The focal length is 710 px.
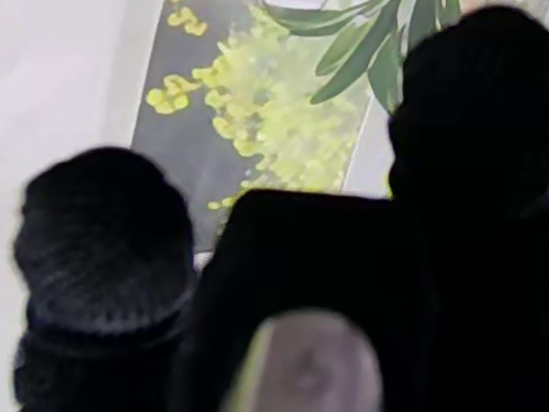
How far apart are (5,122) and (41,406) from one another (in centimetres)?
31.5

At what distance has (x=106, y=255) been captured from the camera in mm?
79

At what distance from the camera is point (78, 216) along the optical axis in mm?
78

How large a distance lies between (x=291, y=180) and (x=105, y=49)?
0.172 meters

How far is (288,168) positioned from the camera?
1.663ft

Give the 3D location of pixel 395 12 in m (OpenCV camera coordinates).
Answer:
(0.089, -0.141, 0.496)

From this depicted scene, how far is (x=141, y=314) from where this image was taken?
3.24 inches

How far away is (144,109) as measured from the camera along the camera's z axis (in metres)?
0.421

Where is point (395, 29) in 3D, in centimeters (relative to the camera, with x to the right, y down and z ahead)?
(9.0, -13.0, 50.3)

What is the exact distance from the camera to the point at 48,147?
0.398 metres

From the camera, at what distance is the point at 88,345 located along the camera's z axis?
8.6 centimetres

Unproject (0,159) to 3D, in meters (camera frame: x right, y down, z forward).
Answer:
(-0.136, -0.025, 0.386)

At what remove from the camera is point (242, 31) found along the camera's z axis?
0.434 metres

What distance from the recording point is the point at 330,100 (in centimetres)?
49.9
